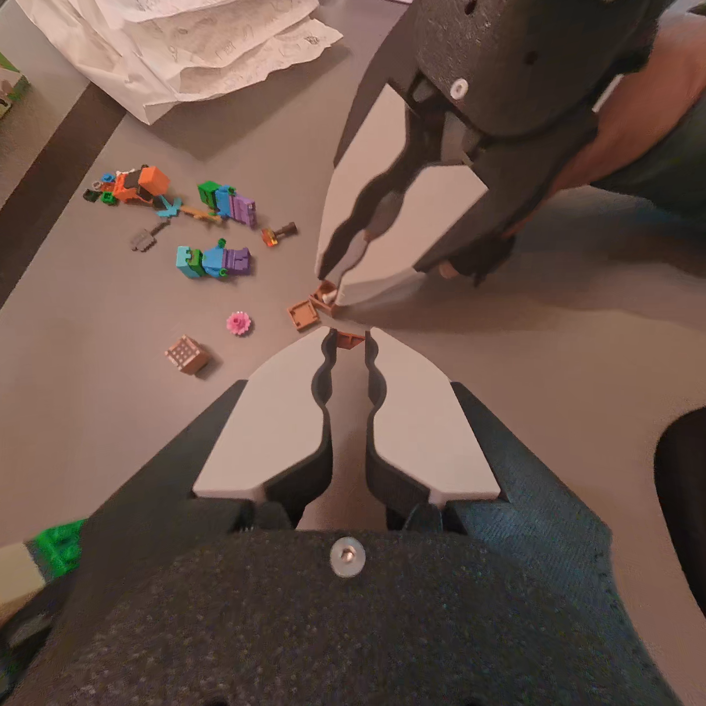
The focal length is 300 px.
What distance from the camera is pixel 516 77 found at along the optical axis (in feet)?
0.318

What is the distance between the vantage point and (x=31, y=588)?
3.48 inches

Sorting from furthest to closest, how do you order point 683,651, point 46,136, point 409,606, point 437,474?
1. point 46,136
2. point 683,651
3. point 437,474
4. point 409,606

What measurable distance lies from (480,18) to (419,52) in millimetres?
22

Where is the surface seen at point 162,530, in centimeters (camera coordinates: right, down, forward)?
(-3.6, 3.3, 5.5)

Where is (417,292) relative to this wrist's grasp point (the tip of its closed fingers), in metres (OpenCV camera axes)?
(0.044, -0.031, 0.051)

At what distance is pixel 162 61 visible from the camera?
0.738 feet

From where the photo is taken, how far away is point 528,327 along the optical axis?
0.185m

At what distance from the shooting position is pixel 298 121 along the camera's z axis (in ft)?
0.774

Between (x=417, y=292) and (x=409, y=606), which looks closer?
(x=409, y=606)

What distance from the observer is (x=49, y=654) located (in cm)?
4.1

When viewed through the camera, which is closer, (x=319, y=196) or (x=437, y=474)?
(x=437, y=474)

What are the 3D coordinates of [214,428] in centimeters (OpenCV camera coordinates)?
(-3.6, 2.0, 7.7)

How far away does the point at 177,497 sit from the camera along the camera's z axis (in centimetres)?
6.1

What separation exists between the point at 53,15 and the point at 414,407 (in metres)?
0.422

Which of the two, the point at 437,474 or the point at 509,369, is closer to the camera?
the point at 437,474

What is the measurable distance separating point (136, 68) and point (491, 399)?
1.038 feet

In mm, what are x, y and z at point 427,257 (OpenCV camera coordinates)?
(32, -41, 128)

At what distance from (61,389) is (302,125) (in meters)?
0.253

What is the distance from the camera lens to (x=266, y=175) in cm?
22.3

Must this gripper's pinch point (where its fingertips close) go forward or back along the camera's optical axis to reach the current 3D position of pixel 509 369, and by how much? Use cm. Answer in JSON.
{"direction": "forward", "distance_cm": 3.5}

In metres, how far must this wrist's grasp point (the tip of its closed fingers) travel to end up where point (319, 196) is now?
0.130

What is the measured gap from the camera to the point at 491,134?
10.4 cm

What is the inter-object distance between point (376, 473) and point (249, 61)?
32.8cm

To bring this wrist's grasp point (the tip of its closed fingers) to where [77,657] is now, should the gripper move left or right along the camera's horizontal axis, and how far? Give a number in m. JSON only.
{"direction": "left", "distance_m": 0.035}

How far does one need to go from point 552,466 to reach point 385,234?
0.154 meters

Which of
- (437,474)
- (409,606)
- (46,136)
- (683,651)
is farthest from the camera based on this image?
(46,136)
